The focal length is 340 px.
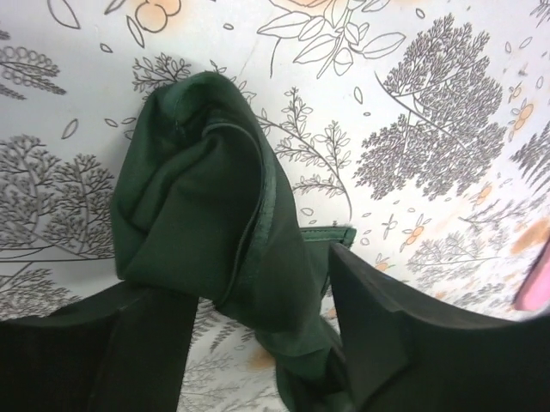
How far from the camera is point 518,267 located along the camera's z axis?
38.4 centimetres

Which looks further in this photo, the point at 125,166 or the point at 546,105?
the point at 546,105

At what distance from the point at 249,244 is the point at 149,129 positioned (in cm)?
4.9

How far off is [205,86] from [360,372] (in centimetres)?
10.0

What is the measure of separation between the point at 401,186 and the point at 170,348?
5.82 inches

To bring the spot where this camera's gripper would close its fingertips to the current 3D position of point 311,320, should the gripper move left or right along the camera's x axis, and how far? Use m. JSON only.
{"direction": "right", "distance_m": 0.021}

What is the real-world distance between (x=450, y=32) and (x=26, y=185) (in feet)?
0.561

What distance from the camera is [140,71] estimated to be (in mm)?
99

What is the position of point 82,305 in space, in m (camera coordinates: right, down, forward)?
(-0.044, 0.023, 0.079)

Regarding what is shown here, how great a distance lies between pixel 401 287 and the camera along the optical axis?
0.094m

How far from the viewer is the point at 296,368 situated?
178 millimetres

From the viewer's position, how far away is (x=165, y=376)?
10.0 centimetres

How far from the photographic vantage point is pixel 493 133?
20.0 centimetres

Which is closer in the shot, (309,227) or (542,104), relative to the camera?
(309,227)

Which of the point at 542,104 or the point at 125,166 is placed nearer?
the point at 125,166

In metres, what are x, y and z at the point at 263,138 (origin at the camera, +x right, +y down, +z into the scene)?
(-0.002, -0.022, 0.107)

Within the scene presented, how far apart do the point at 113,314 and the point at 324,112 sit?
0.107 meters

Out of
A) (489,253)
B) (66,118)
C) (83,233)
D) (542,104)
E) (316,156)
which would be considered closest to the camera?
(66,118)

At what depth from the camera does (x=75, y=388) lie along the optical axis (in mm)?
58

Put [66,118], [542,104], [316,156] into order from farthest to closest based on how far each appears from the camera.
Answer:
1. [542,104]
2. [316,156]
3. [66,118]

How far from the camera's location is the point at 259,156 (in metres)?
0.107

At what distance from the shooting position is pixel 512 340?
4.3 centimetres

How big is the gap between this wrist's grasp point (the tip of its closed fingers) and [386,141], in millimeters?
79

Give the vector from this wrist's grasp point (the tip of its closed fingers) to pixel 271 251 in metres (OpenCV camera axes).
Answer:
(0.003, -0.003, -0.030)

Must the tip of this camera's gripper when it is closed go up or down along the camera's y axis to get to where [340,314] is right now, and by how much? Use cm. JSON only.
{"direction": "down", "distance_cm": 2.2}

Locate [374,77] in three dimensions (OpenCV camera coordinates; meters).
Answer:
(0.043, -0.054, 0.138)

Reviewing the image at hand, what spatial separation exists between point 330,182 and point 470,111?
0.290ft
